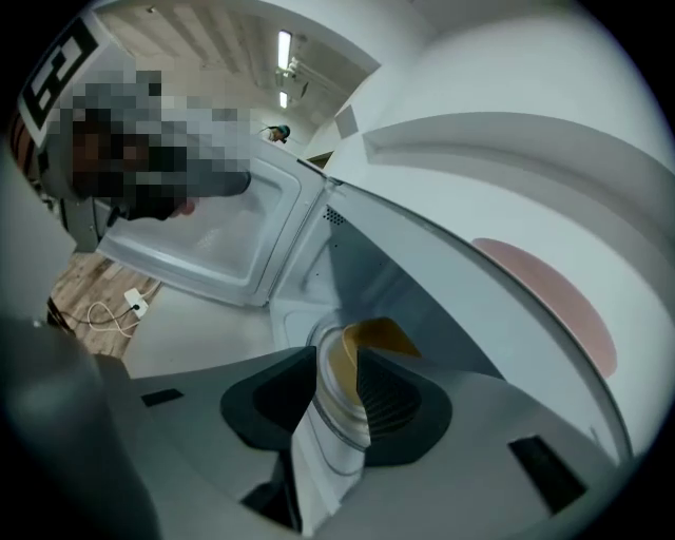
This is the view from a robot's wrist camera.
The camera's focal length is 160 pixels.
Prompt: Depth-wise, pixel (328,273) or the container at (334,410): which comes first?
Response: The container at (334,410) sits closer.

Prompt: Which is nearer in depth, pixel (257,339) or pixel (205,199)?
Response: Pixel (205,199) is closer to the camera.

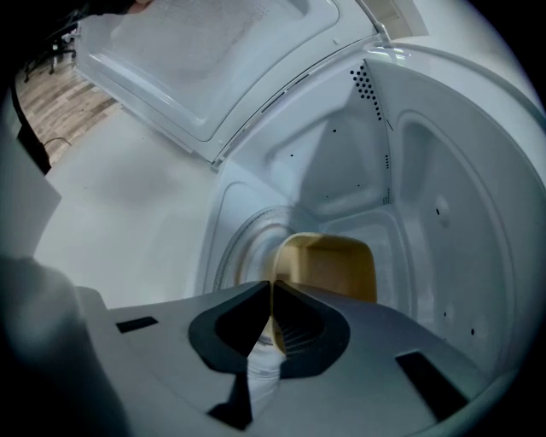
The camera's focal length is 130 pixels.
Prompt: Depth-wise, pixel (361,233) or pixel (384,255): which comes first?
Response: Pixel (384,255) sits closer.

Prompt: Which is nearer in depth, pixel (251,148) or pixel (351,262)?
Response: Pixel (251,148) is closer to the camera.

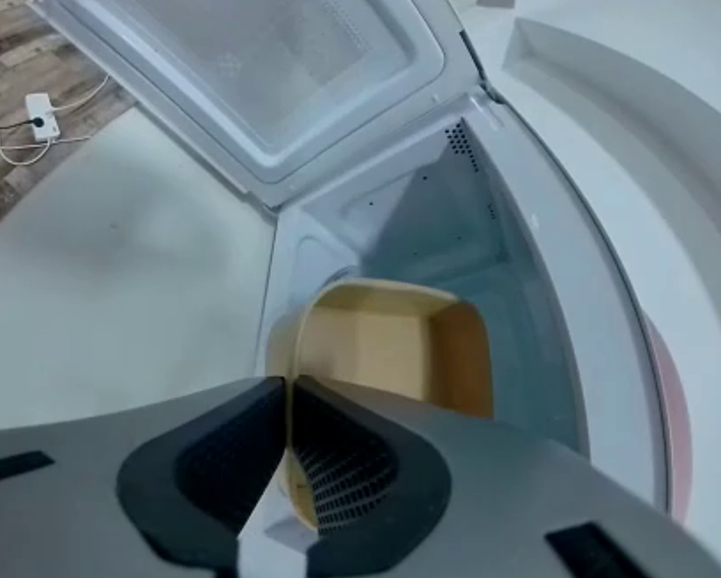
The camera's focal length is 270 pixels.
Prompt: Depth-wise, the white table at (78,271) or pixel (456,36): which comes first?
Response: The white table at (78,271) sits closer.

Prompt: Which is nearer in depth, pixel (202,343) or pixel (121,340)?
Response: Pixel (121,340) is closer to the camera.

